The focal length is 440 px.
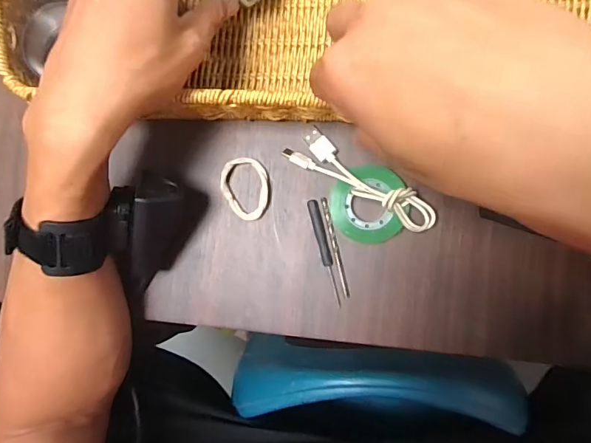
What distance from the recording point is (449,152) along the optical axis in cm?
15.0

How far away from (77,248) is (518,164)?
22.7 cm

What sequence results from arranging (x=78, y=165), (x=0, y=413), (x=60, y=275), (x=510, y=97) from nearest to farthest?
1. (x=510, y=97)
2. (x=78, y=165)
3. (x=60, y=275)
4. (x=0, y=413)

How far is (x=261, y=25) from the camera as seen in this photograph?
0.317 meters

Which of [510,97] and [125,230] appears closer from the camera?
[510,97]

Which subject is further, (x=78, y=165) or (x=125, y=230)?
(x=125, y=230)

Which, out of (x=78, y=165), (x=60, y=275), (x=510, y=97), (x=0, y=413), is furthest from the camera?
(x=0, y=413)

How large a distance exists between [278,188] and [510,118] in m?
0.203

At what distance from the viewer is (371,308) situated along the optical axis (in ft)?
1.028

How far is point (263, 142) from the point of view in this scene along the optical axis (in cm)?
32.1

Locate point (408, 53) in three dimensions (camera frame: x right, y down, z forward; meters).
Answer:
(0.041, -0.060, 0.156)

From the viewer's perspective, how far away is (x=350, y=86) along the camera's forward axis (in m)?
0.171

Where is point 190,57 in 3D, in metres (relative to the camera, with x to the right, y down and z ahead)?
(-0.060, -0.094, 0.249)

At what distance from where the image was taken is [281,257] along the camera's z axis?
320mm

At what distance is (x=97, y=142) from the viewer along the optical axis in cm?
22.5

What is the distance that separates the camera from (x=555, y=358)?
0.984 ft

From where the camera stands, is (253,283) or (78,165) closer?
(78,165)

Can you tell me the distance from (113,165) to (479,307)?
28.7 cm

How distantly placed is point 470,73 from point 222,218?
0.723 feet

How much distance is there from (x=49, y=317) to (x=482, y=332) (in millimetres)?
284

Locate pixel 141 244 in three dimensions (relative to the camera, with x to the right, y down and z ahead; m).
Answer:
(-0.103, 0.016, 0.289)

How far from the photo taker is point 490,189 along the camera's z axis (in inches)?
5.77

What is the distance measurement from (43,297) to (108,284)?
39 millimetres
